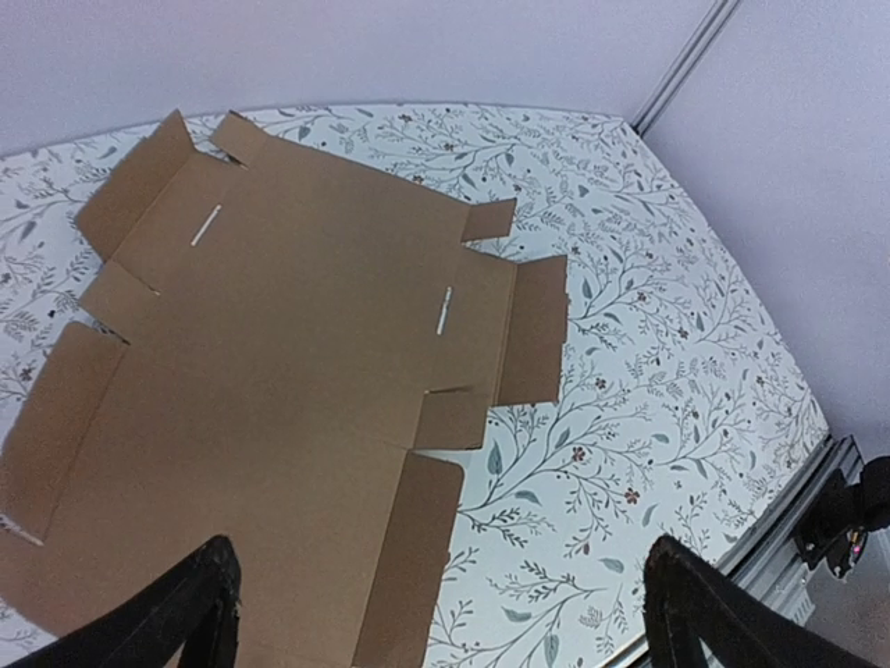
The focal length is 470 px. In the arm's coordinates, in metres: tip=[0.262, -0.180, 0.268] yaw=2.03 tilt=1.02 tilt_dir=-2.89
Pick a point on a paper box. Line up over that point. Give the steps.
Paper box: pixel (294, 362)
Going straight down, the gripper lands at: (323, 580)
Gap right in the picture ~ -0.041 m
Gap up in the picture ~ 0.174 m
Picture right, in the arm's axes = (cos(yaw), sin(yaw)) = (cos(2.03), sin(2.03)) = (-0.443, 0.896)
Picture up, in the arm's axes = (-sin(yaw), cos(yaw)) = (-0.896, -0.443)
Move = gap right * picture right + gap up * picture up = -0.041 * (-0.443, 0.896) + 0.174 * (-0.896, -0.443) = (-0.138, -0.114) m
Goal = tip + move = (0.262, -0.180) + (-0.138, -0.114) = (0.124, -0.294) m
Length of the move = sqrt((-0.138)**2 + (-0.114)**2) = 0.179 m
Already lined up (within 0.02 m)? 0.179 >= 0.02, so no
